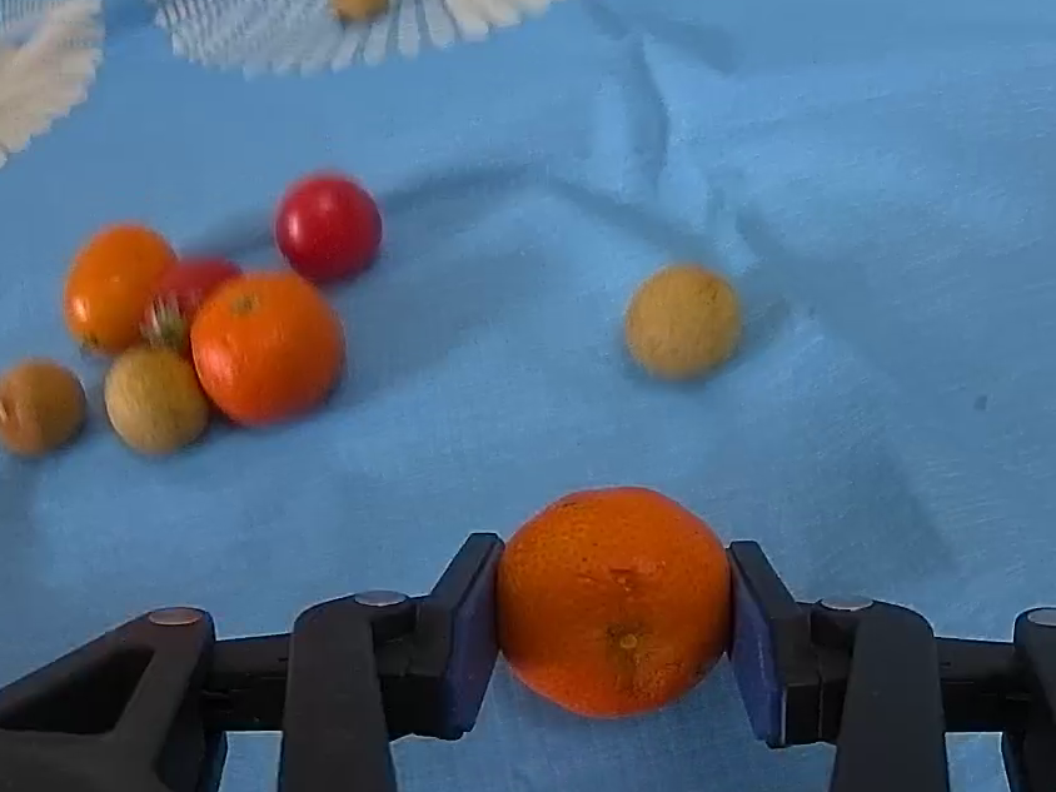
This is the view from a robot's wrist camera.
Were the photo printed and hung upside down on a wall, which of the bare orange at x=614, y=591 or the lone longan would be seen nearer the floor?
the lone longan
Suppose the lone longan and the bare orange at x=614, y=591 were aligned directly in front of the lens, one behind the other. Which would be hidden, the lone longan or the bare orange at x=614, y=591?
the lone longan
Which of the lone longan or the bare orange at x=614, y=591 could the wrist camera touch with a longer straight move?
the lone longan
